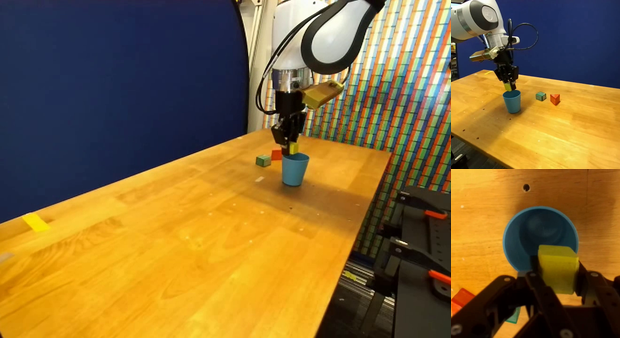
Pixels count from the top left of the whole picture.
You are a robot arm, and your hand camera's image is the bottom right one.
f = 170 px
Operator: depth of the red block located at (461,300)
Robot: 28.8 cm
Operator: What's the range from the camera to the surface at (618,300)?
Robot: 9.6 cm
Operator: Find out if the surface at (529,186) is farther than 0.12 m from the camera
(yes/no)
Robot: yes
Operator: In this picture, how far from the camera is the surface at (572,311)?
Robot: 9.4 cm
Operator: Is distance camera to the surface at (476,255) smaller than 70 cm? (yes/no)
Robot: yes
